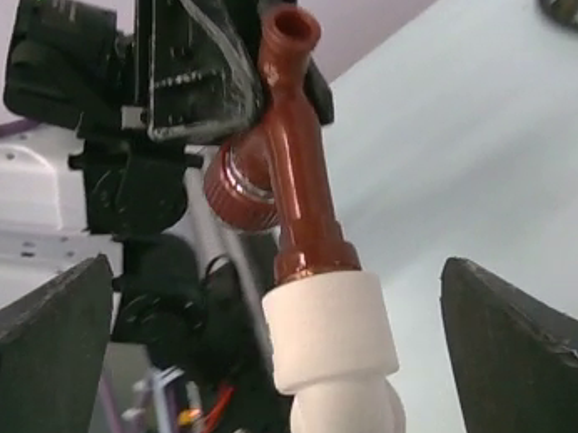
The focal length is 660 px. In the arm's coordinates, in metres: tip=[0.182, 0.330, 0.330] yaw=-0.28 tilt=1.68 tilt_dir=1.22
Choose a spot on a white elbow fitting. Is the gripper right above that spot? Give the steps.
White elbow fitting: at (328, 320)
Going straight down, the gripper lands at: (397, 392)
Gap right in the picture ~ -0.008 m
Gap up in the picture ~ 0.014 m
Picture right, in the arm's axes = (cos(yaw), sin(yaw)) = (cos(-0.28), sin(-0.28)) = (0.961, -0.276)
Picture up, in the arm's axes = (-sin(yaw), cos(yaw)) = (0.276, 0.961)
Move = gap right * picture right + gap up * picture up = -0.008 * (0.961, -0.276) + 0.014 * (0.276, 0.961) = (-0.004, 0.016) m
Target = tip + move = (0.182, 0.330) + (-0.004, 0.016) = (0.178, 0.346) m
Distance to move = sqrt((-0.004)**2 + 0.016**2) = 0.016 m
Lined up (within 0.02 m)? 0.016 < 0.02, so yes
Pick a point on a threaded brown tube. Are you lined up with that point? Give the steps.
Threaded brown tube: at (279, 189)
Going straight down, the gripper lands at: (397, 392)
Gap right in the picture ~ -0.015 m
Gap up in the picture ~ 0.059 m
Picture right, in the arm's axes = (cos(yaw), sin(yaw)) = (cos(-0.28), sin(-0.28)) = (0.961, -0.276)
Picture up, in the arm's axes = (-sin(yaw), cos(yaw)) = (0.276, 0.961)
Move = gap right * picture right + gap up * picture up = -0.015 * (0.961, -0.276) + 0.059 * (0.276, 0.961) = (0.002, 0.061) m
Target = tip + move = (0.182, 0.330) + (0.002, 0.061) = (0.184, 0.391) m
Distance to move = sqrt(0.002**2 + 0.061**2) = 0.061 m
Lined up (within 0.02 m)? 0.061 >= 0.02, so no
